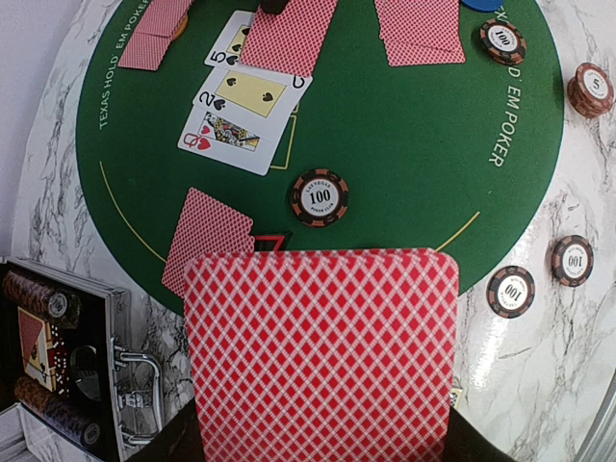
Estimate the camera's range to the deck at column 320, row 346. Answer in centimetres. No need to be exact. approx. 7 centimetres
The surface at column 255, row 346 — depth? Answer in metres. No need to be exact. approx. 0.07 metres
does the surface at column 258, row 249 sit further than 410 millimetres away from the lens nope
